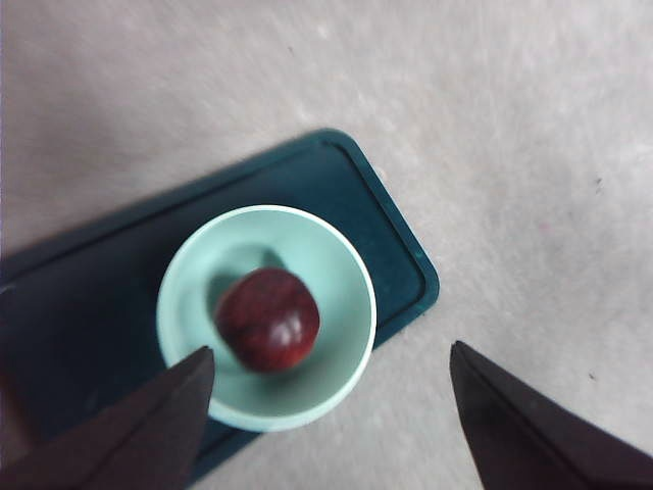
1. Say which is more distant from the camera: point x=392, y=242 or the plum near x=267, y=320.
Point x=392, y=242.
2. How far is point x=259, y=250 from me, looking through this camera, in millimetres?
Approximately 310 mm.
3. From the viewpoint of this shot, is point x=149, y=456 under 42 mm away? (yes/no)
No.
